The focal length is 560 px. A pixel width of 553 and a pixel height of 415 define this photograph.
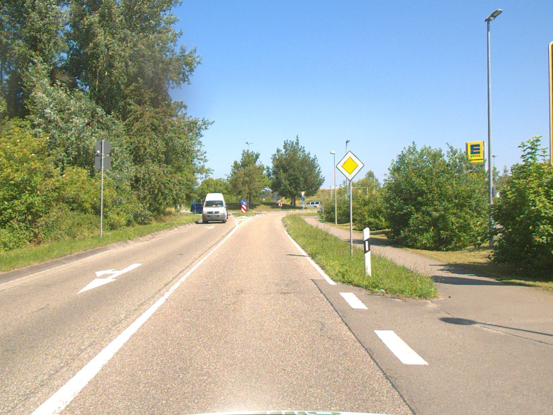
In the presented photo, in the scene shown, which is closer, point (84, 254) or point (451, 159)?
point (84, 254)

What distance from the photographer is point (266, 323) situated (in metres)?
7.20

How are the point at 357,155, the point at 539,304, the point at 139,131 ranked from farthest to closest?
the point at 139,131, the point at 357,155, the point at 539,304

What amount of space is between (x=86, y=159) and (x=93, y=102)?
7.82 metres

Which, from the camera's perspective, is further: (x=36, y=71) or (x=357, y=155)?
(x=36, y=71)

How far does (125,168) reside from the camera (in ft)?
108

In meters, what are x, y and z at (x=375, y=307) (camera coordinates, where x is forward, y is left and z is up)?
(8.36, -1.48, -1.43)

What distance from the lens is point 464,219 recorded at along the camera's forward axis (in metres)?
21.7

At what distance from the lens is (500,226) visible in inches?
563

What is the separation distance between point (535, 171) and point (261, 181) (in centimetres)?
6531

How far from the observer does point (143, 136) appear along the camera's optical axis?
3766 centimetres

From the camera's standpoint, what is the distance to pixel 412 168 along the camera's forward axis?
2350cm

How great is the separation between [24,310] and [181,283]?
10.6 feet

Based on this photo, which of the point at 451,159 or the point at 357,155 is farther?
the point at 451,159

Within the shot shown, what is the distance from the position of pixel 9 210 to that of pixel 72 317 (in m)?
14.1

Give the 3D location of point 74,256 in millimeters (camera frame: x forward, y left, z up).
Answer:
(14937, 5431, -1259)

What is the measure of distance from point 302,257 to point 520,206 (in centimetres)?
576

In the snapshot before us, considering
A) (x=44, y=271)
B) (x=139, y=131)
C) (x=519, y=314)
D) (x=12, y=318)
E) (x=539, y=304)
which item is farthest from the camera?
(x=139, y=131)

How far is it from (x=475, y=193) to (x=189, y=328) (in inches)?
706

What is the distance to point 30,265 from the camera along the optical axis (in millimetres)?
12333

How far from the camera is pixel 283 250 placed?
719 inches

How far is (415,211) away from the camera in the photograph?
2325 cm

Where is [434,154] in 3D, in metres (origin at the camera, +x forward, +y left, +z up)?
(23.14, -6.52, 2.10)
